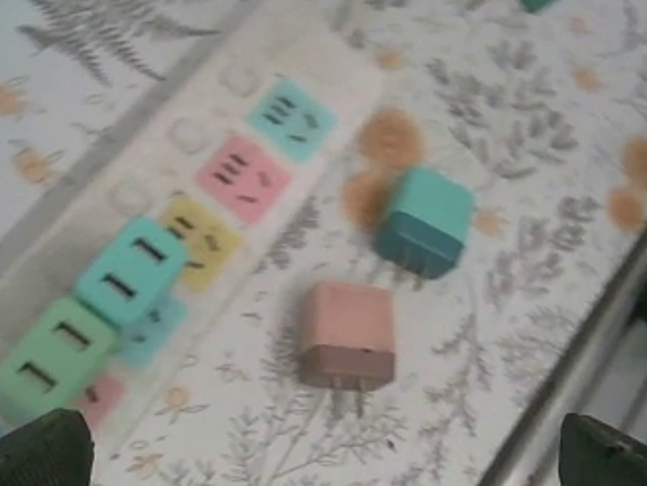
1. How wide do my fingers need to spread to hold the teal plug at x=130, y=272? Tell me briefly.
It measures about 27 mm.
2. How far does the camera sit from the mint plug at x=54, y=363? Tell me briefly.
Close to 258 mm.
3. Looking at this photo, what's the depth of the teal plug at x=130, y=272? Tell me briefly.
Maybe 276 mm.
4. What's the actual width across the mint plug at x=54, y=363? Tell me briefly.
Best guess: 27 mm.
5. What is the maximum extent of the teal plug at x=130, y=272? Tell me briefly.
41 mm.
